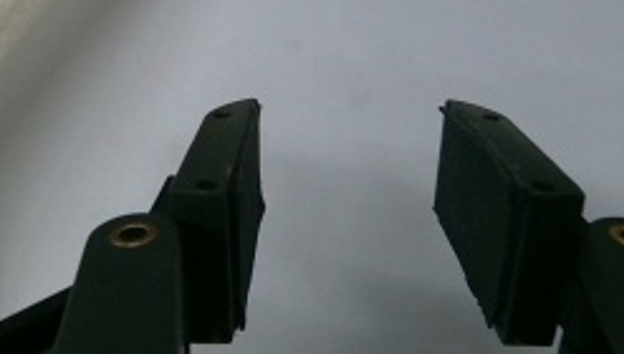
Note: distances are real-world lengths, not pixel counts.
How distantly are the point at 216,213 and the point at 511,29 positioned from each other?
0.136m

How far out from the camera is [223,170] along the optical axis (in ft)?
0.259

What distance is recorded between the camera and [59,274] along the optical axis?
0.150 meters

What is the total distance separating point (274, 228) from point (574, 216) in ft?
0.284

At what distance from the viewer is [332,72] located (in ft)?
0.567

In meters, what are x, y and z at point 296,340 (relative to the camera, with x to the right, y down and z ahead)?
(-0.004, 0.038, 0.133)

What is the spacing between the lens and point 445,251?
14.0 centimetres

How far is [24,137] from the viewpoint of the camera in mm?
176

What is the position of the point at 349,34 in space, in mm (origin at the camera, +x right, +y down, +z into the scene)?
(13, -48, 180)

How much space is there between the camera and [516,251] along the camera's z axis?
0.259ft

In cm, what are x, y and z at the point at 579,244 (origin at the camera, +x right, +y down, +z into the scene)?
(3.6, 0.9, 7.5)

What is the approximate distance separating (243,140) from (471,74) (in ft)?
0.329

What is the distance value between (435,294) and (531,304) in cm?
5.4

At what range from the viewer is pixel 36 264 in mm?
152

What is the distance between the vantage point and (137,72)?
0.603 feet

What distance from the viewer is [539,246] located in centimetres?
7.7

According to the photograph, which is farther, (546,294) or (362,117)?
(362,117)

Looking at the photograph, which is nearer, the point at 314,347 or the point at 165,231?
the point at 165,231

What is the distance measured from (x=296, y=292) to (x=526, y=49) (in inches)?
4.01

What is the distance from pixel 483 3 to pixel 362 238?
9.3 centimetres

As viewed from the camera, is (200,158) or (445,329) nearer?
(200,158)
